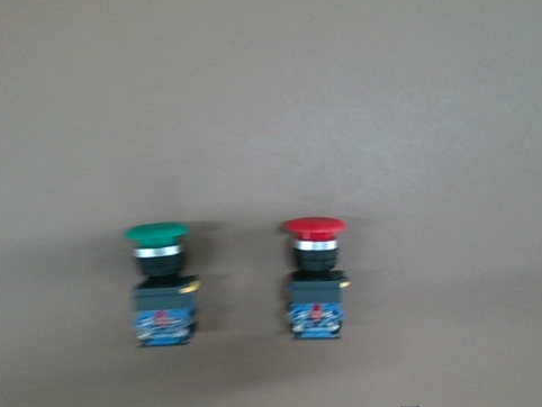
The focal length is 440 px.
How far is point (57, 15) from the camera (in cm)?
27.3
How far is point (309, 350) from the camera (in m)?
0.318
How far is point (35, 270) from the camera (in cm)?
30.0
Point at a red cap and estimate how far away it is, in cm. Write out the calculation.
Pixel: (309, 228)
Edge pixels: (288, 229), (343, 229)
Apparent span = 343 − 288 = 55 px
Physical span ≈ 3.6 cm
Distance from the camera = focal length × physical span / apparent span = 440 × 3.6 / 55 = 28.8 cm
